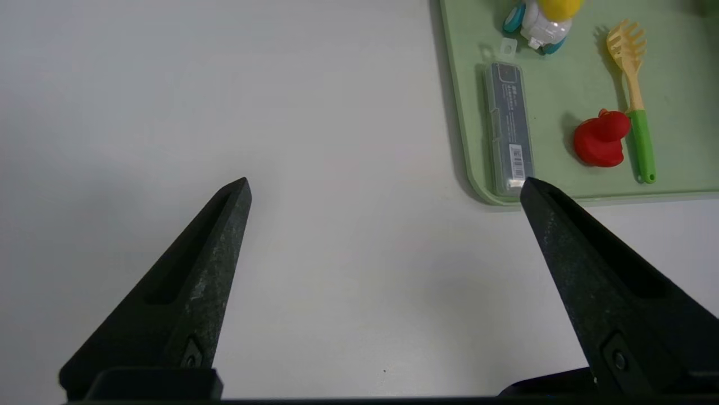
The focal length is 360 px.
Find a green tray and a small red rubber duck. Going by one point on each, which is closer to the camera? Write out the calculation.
Green tray: at (573, 77), depth ≈ 37.1 cm
Small red rubber duck: at (600, 133), depth ≈ 33.2 cm
Comparison: 33.2 < 37.1
Answer: small red rubber duck
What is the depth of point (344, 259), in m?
0.279
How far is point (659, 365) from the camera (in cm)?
6.6
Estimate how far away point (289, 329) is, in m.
0.259
